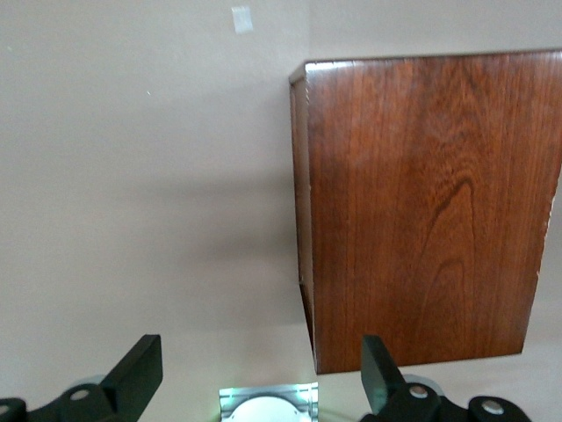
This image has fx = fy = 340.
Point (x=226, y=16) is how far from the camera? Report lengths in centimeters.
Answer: 45.9 cm
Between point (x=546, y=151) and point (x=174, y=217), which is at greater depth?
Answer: point (x=174, y=217)
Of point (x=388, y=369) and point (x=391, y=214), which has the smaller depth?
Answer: point (x=388, y=369)
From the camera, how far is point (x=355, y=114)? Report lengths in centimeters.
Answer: 30.8 cm
